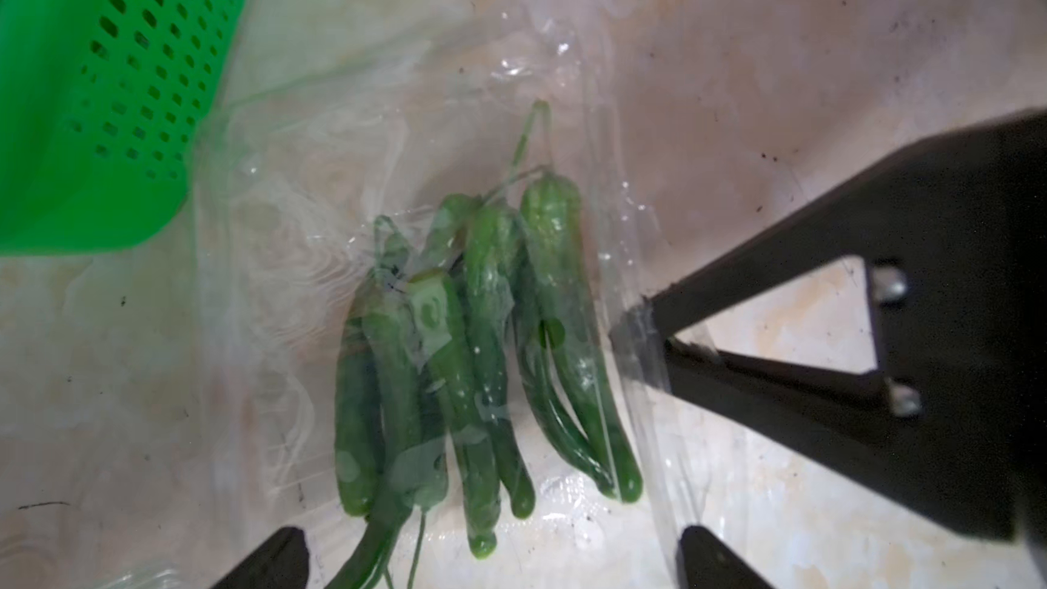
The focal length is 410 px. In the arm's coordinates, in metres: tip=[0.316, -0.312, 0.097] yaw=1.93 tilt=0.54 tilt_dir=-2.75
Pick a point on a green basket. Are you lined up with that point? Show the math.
Green basket: at (54, 100)
Going straight down, the gripper lands at: (486, 491)
Error right in the picture ≈ -0.117 m
Error up in the picture ≈ 0.107 m
Picture right, in the arm's axes = (cos(yaw), sin(yaw)) = (cos(1.93), sin(1.93)) = (-0.352, 0.936)
Picture up, in the arm's axes = (-sin(yaw), cos(yaw)) = (-0.936, -0.352)
Move = error right × picture right + error up × picture up = -0.117 × (-0.352, 0.936) + 0.107 × (-0.936, -0.352) = (-0.059, -0.147) m
New position = tip + move = (0.316, -0.312) + (-0.059, -0.147) = (0.257, -0.459) m
Distance to move = √((-0.059)² + (-0.147)²) = 0.158 m
Lined up (within 0.02 m)? 0.158 ≥ 0.02, so no
